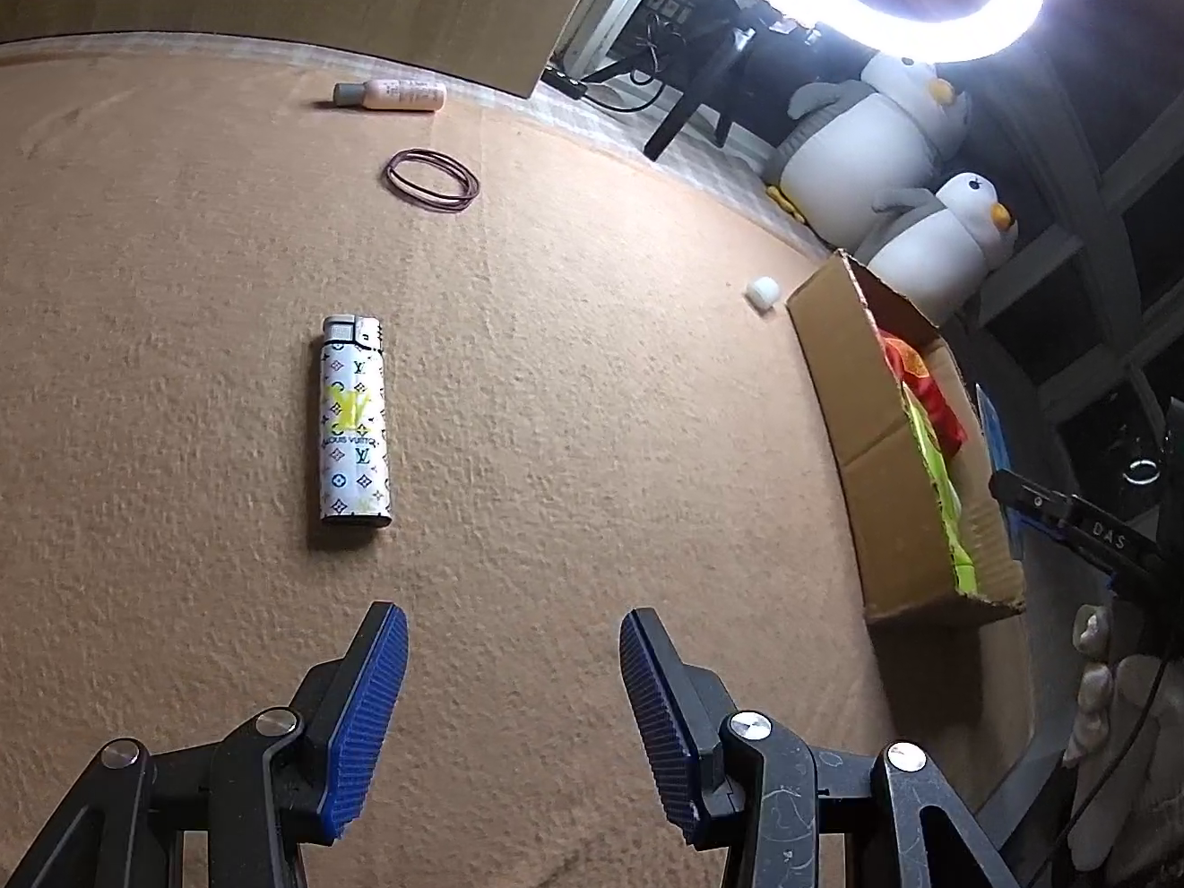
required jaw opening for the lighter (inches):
1
